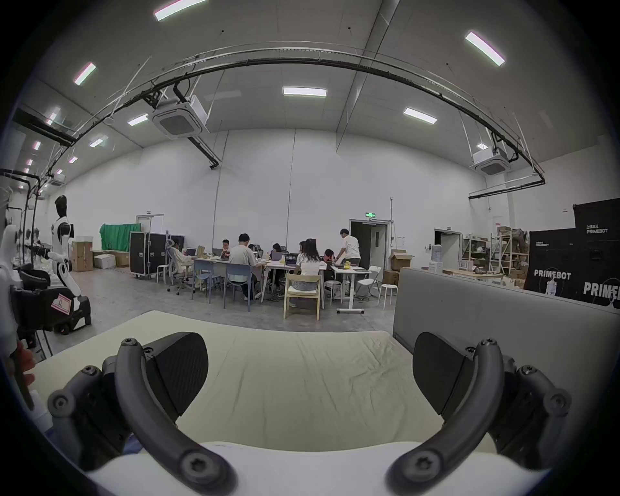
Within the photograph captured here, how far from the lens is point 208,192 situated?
5785 millimetres

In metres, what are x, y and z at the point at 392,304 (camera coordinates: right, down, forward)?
(1.791, 1.231, 3.634)

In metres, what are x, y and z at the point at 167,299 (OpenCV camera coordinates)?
(-2.687, 0.970, 2.709)

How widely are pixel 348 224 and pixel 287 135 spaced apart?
13.274ft

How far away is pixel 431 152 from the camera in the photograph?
253.47 inches

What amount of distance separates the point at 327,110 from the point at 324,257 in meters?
4.764

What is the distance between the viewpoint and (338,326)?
99.06 inches

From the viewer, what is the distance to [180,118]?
221.1 centimetres

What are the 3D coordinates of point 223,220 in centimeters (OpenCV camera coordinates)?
(-296.7, -95.0, 582.7)

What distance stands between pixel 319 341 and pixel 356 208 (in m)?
5.660

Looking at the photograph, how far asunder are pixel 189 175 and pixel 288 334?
7187 millimetres

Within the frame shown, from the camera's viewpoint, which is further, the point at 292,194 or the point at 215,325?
the point at 292,194

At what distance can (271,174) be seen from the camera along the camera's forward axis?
19.558 ft

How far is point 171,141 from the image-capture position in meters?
5.608

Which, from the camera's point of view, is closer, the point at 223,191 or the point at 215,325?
the point at 215,325

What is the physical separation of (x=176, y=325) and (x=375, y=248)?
6859 mm

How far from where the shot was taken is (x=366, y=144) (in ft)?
20.426

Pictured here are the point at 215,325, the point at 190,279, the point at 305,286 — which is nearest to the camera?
the point at 215,325

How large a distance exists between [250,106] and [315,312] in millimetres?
6283

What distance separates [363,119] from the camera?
17.111 feet

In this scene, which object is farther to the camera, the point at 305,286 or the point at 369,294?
the point at 369,294

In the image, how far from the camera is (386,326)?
246.0cm

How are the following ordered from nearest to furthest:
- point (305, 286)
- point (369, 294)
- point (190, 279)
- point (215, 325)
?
1. point (215, 325)
2. point (305, 286)
3. point (190, 279)
4. point (369, 294)
